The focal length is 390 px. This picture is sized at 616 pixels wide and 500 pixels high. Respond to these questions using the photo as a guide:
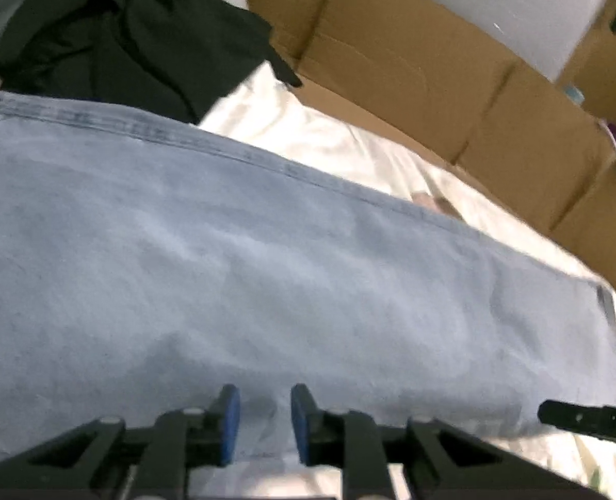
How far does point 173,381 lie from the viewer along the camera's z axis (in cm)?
16.4

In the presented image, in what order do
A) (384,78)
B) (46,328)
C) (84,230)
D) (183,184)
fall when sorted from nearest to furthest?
(46,328) → (84,230) → (183,184) → (384,78)

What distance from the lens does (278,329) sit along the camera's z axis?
21.3 cm

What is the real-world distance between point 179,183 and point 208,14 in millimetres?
183

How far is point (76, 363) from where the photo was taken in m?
0.147

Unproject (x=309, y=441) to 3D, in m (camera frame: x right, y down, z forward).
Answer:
(0.001, 0.049, 0.091)

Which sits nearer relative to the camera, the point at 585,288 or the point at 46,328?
the point at 46,328

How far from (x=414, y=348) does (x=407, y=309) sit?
0.104 feet

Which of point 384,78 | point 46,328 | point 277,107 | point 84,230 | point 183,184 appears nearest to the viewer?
point 46,328

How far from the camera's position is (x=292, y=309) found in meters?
0.226

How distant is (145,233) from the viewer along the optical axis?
0.691ft

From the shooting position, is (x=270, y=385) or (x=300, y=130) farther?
(x=300, y=130)

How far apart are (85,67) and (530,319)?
0.463m

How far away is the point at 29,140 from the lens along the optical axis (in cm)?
21.2

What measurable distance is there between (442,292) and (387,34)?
40.7 centimetres

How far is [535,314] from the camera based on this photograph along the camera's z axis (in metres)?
0.343

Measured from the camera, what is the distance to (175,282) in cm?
20.0

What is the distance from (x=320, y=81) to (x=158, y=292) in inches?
19.32

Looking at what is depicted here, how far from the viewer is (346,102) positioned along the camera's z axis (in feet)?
1.850

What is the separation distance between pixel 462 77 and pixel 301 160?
0.330 metres

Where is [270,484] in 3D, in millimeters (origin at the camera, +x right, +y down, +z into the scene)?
(-16, 110, 156)

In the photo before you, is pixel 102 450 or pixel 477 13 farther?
pixel 477 13

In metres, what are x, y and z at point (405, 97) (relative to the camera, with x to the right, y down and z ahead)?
(0.153, -0.236, 0.544)
